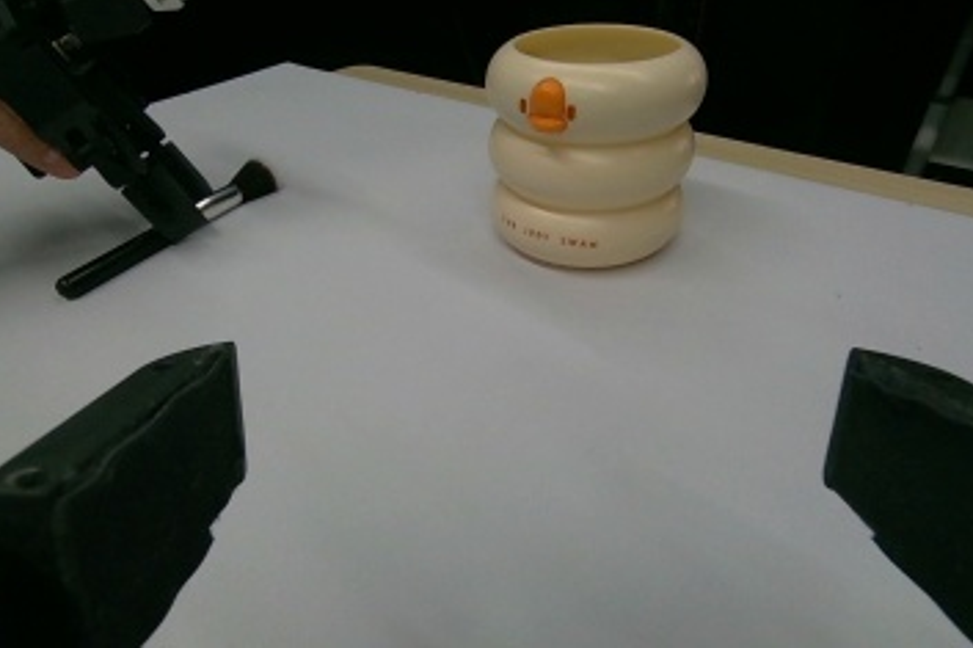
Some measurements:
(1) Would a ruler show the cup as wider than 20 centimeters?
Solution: No
